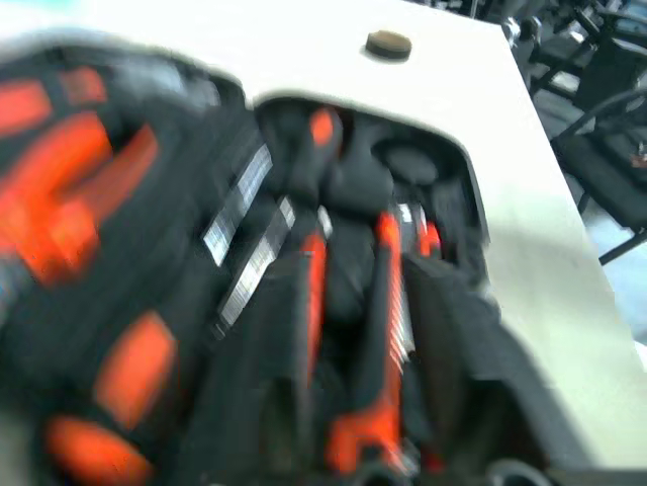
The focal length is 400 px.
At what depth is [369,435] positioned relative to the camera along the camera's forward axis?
0.10m

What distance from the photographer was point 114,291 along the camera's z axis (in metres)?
0.13

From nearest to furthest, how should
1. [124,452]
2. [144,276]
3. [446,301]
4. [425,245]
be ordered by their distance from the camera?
[446,301] < [124,452] < [144,276] < [425,245]

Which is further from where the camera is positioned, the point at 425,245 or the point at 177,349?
the point at 425,245

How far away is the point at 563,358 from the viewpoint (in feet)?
0.58

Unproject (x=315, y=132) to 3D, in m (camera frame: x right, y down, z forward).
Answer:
(-0.004, -0.063, 0.225)

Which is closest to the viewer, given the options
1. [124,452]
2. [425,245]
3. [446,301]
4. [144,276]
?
[446,301]

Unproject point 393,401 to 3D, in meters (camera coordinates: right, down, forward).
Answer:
(0.020, 0.045, 0.113)

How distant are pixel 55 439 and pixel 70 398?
1.0cm

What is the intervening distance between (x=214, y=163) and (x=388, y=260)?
0.296 feet

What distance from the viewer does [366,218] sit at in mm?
192

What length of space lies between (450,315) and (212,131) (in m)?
0.17

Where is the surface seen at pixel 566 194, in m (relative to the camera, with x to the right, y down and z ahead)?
(0.174, -0.035, 0.283)

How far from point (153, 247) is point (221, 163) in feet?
0.19

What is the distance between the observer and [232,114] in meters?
0.21

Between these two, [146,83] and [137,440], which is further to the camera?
[146,83]

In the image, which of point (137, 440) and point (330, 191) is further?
point (330, 191)

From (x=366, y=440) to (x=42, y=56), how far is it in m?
0.25

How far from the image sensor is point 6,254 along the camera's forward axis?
5.08 inches

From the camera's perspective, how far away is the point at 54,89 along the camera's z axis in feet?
0.64

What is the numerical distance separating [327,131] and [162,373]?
0.527ft

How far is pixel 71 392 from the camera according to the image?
0.11m

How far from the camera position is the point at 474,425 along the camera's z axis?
2.53 inches
